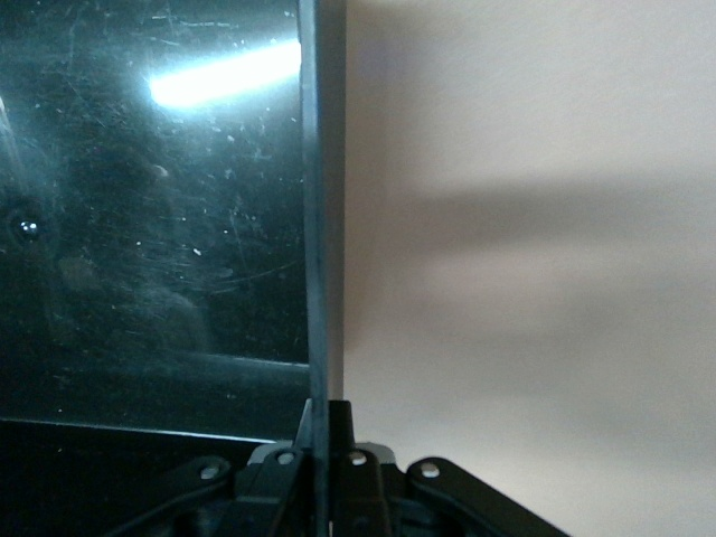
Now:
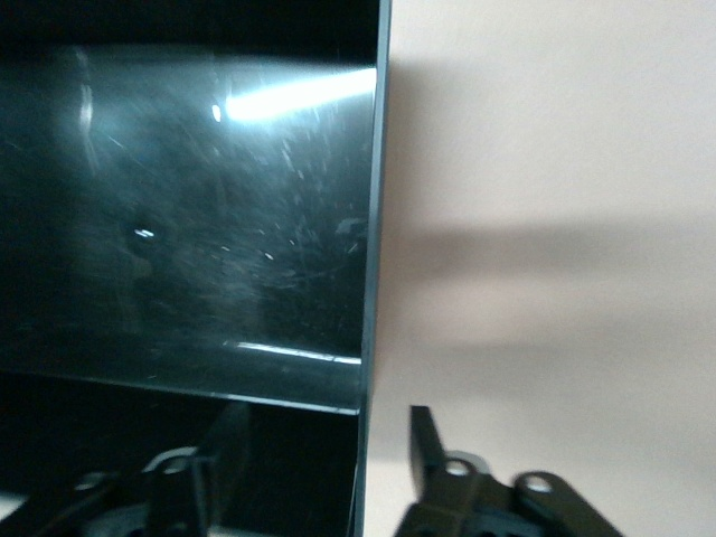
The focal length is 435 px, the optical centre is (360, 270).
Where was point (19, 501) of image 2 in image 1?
out of view
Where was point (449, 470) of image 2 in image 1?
on the gripper
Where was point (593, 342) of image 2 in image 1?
[546, 361]
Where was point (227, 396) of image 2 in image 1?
[157, 431]
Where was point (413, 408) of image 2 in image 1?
on the gripper
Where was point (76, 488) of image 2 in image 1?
on the gripper
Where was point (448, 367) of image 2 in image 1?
[391, 389]
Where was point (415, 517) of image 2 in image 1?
on the gripper
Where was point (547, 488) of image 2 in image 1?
on the gripper
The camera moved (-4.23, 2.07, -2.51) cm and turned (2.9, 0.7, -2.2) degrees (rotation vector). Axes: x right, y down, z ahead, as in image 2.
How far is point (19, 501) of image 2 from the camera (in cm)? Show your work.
Match in image 1: out of view, so can't triangulate
Depth by eye ≈ 19.7 cm
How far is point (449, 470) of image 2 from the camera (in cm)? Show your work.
Match in image 1: it moves with the camera, so can't triangulate
Depth by eye ≈ 11.2 cm
